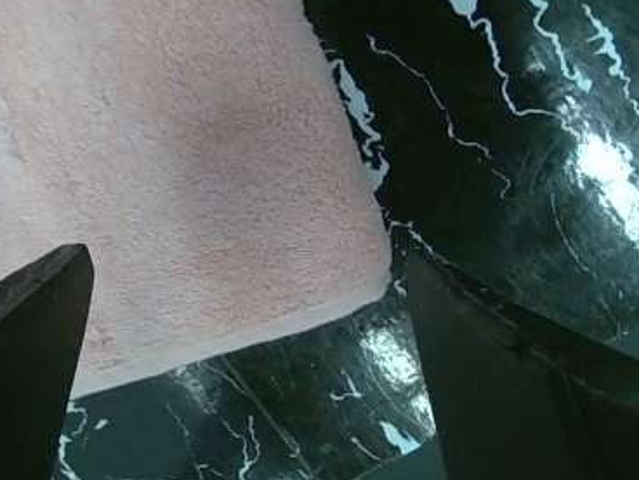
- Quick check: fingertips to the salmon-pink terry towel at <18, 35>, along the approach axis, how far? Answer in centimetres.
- About 7.8 cm
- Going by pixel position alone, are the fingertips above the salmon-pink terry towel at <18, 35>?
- No
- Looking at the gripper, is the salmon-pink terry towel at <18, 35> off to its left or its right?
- Left
